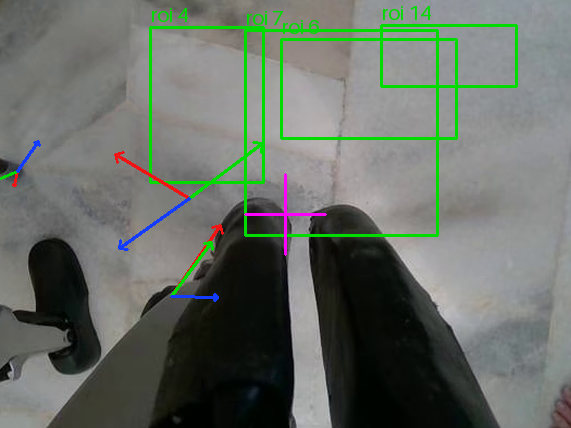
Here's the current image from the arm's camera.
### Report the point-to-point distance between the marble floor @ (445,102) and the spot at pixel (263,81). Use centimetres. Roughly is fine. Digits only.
26

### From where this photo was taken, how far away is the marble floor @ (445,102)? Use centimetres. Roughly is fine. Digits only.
62

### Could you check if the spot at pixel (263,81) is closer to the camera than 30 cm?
No

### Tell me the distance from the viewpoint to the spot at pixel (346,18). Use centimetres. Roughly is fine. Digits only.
61

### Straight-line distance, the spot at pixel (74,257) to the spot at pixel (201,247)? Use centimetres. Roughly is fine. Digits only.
19

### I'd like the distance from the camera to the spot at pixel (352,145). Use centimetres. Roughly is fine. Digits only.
63

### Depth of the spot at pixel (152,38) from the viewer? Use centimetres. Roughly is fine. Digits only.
61

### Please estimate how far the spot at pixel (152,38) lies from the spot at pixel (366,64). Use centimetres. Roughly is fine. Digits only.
31

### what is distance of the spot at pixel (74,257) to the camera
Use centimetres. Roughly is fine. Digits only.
63

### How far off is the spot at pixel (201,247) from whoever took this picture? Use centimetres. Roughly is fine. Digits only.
63

